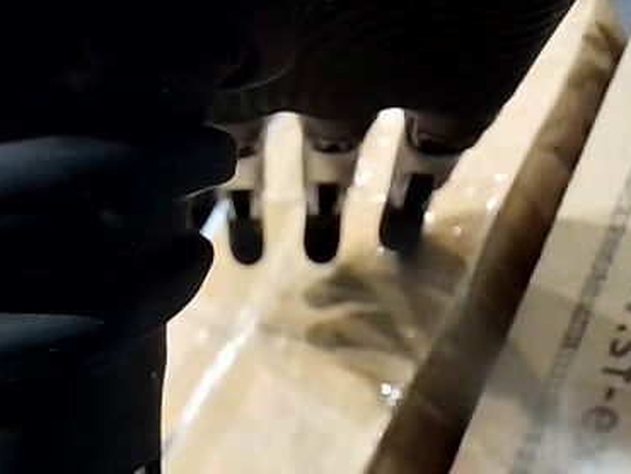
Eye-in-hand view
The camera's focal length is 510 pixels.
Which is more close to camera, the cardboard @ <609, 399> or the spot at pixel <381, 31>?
I'd say the spot at pixel <381, 31>.

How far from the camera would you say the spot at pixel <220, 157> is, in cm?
Looks like 6.3 cm.

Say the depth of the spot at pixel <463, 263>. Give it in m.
The depth is 0.177 m.

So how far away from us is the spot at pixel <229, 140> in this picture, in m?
That's 0.065 m.

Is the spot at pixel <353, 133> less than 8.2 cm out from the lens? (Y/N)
N

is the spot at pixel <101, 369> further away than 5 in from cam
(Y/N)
N

